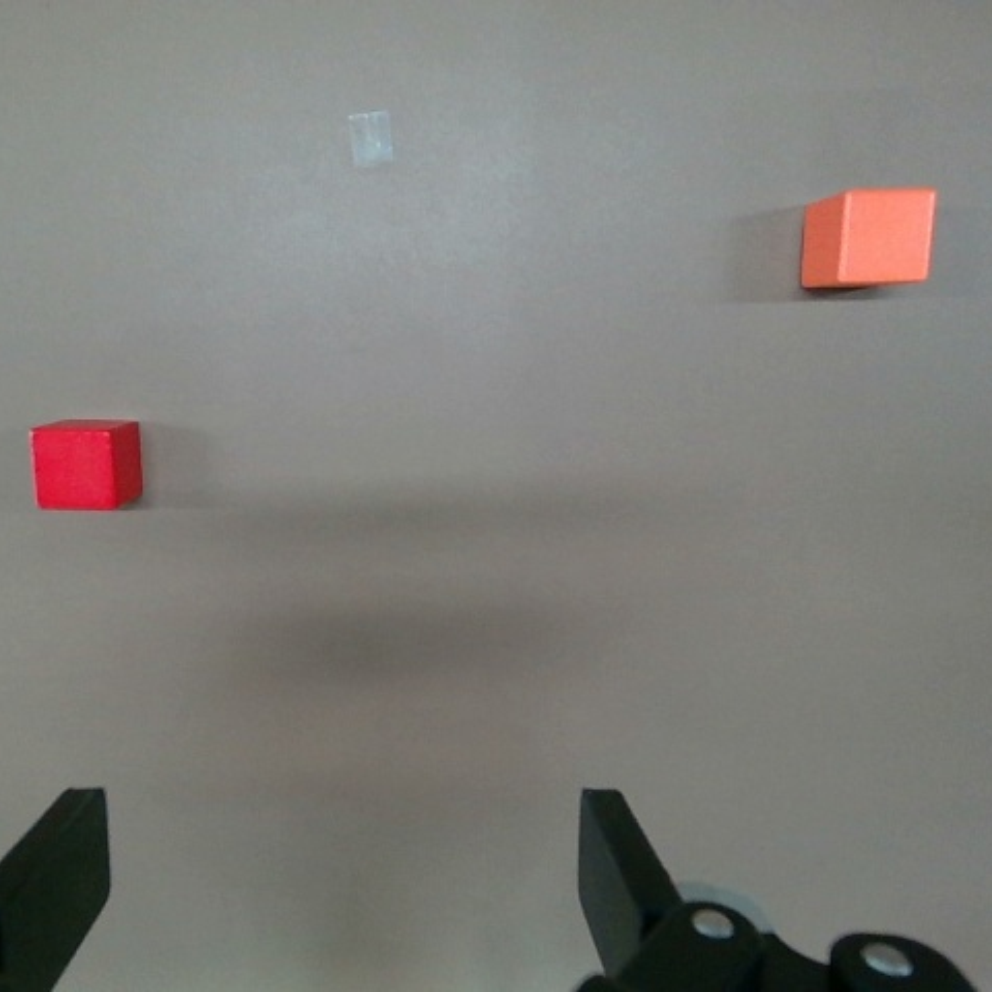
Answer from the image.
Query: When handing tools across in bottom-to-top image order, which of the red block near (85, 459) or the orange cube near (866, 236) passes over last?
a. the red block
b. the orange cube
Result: b
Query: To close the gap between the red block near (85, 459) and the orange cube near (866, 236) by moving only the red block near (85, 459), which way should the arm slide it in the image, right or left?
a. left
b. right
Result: b
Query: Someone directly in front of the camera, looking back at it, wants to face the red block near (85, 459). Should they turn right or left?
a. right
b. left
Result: a
